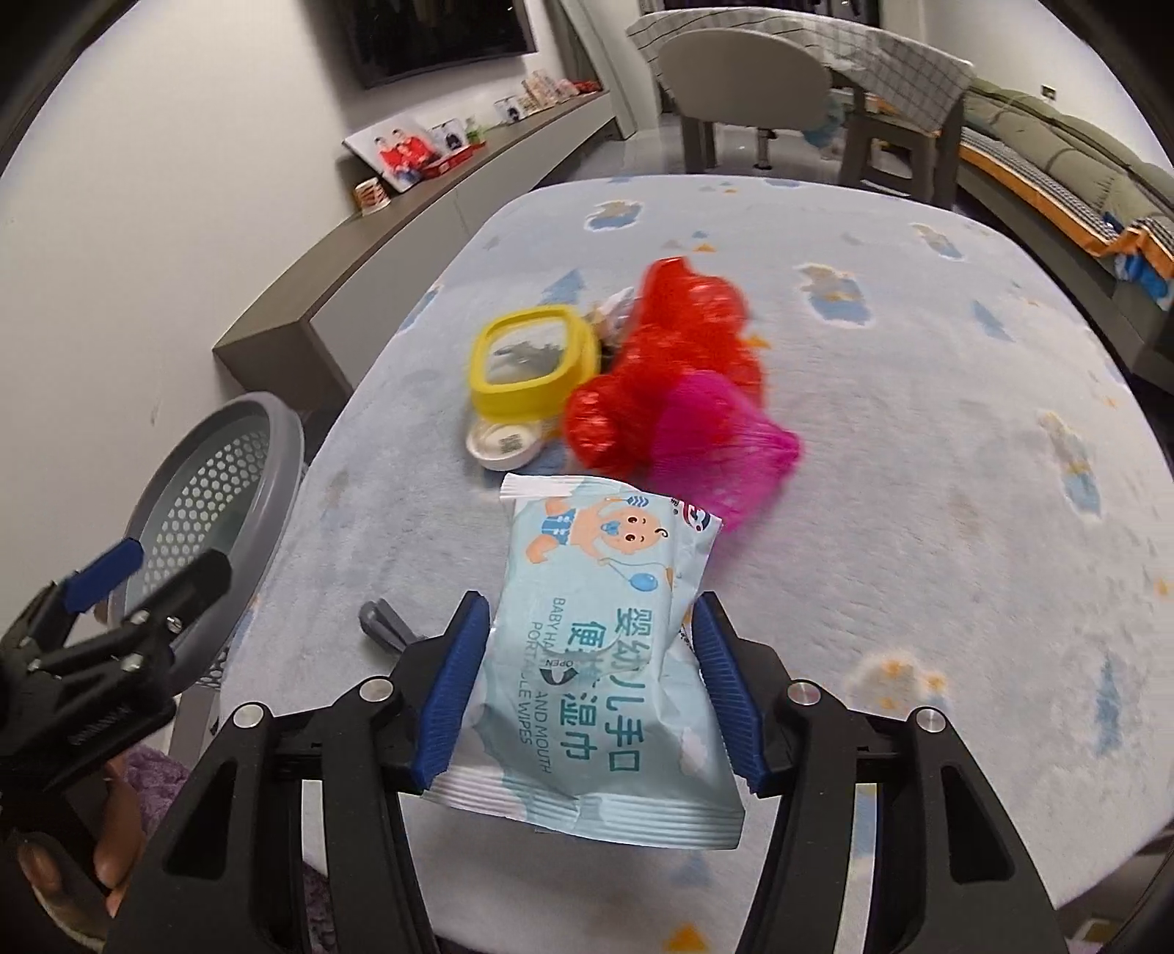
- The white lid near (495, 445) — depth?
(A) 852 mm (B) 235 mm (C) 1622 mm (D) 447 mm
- B
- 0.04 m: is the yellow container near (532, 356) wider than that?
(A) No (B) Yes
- B
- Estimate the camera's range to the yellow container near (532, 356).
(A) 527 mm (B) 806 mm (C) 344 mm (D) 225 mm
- D
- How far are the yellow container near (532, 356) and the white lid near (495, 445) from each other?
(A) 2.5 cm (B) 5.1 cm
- B
